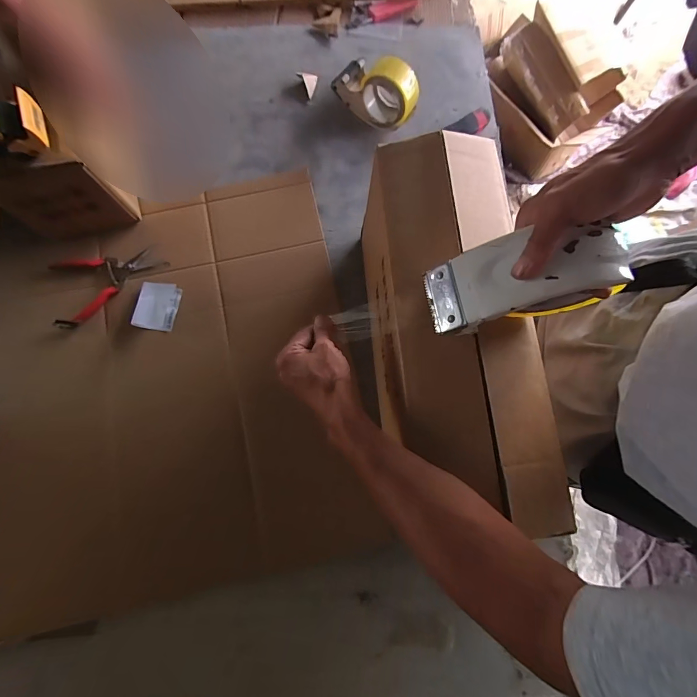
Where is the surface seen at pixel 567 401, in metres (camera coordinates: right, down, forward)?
(0.277, 0.068, 0.461)

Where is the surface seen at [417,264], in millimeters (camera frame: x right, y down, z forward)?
(76, -93, 402)

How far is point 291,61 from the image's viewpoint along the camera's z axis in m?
0.74

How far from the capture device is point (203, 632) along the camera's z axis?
50.9 centimetres

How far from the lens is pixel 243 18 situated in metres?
0.79

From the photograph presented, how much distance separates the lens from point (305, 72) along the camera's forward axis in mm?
736

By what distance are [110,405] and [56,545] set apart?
0.21 m

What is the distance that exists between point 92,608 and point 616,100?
2.05m

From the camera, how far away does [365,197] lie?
2.211ft

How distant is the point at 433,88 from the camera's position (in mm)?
739

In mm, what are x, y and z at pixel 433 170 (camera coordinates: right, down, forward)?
(97, -203, 416)

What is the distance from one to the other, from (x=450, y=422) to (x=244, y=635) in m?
0.44

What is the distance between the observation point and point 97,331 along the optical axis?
23.96 inches

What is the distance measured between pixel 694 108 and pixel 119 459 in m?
0.77

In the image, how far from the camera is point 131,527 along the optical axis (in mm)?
552

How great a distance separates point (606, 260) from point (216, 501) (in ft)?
1.95

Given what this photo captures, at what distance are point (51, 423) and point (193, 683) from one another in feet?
1.46

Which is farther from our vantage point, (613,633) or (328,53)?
(328,53)

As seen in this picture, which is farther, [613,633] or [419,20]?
[419,20]

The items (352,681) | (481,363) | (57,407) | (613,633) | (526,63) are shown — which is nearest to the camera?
(613,633)

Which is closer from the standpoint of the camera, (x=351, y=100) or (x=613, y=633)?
(x=613, y=633)

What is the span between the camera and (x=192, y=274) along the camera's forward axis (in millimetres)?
634

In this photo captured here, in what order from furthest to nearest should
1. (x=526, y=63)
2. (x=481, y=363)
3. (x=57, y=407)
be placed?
(x=526, y=63) > (x=57, y=407) > (x=481, y=363)
